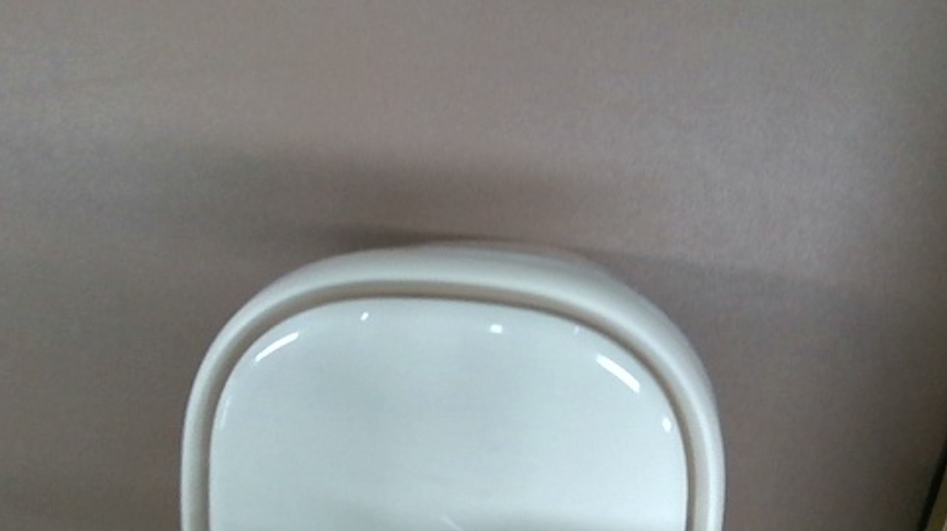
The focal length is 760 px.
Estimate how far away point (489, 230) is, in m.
0.299
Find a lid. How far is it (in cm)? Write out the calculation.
Location: (428, 430)
Endpoints: (183, 496), (722, 476)
Apparent span = √((722 - 183)² + (496 - 476)²) = 539 px
Physical span ≈ 13.0 cm
Depth = focal length × physical span / apparent span = 760 × 13.0 / 539 = 18.3 cm
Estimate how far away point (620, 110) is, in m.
0.287
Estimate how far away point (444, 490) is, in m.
0.179
